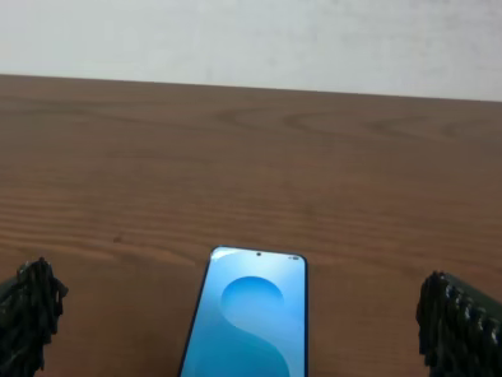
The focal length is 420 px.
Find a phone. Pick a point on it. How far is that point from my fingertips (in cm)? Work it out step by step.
Where the fingertips would meet: pixel (234, 294), depth ~ 9.5 cm
Phone: pixel (249, 326), depth ~ 26.5 cm
Ahead = object depth - fingertip depth = 26.5 - 9.5 = 17.0 cm
Right of the fingertips ~ 0.7 cm
Down from the fingertips ~ 8.1 cm
Total distance = sqrt(ahead**2 + right**2 + down**2) = sqrt(17.0**2 + 0.7**2 + 8.1**2) = 18.8 cm
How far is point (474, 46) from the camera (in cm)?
58.2
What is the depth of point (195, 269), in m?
0.315
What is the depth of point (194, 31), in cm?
57.8
